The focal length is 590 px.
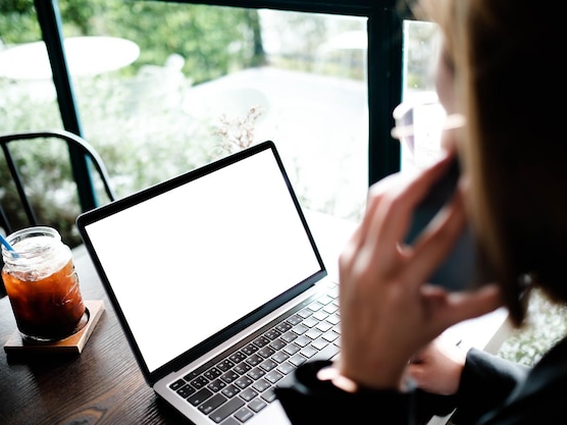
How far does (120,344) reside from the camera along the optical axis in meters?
0.98

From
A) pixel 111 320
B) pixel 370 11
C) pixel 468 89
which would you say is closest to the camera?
pixel 468 89

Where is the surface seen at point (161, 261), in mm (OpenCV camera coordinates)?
(-187, 75, 904)

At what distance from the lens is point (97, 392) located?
88 centimetres

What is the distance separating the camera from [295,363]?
89cm

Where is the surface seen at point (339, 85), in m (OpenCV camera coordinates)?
(0.19, -0.43, 1.99)

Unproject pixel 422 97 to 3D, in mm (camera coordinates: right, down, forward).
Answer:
(288, -238, 1229)

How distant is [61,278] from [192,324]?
0.23m

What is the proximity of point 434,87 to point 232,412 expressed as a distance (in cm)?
50

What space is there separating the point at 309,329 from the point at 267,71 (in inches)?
62.4

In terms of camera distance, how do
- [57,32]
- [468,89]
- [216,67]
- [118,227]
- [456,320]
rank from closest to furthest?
[468,89]
[456,320]
[118,227]
[57,32]
[216,67]

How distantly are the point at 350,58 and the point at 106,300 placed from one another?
1069 mm

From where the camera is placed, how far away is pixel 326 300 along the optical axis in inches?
41.3

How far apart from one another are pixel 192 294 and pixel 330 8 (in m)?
0.73

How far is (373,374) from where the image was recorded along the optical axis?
2.01 feet

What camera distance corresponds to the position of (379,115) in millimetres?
1334

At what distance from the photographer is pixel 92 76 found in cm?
237

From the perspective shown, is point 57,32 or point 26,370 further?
point 57,32

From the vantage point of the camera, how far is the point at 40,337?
0.96 meters

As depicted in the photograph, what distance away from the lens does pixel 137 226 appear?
889 mm

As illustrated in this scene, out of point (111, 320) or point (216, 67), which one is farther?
point (216, 67)

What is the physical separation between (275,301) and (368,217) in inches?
17.4

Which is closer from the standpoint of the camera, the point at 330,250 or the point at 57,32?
the point at 330,250
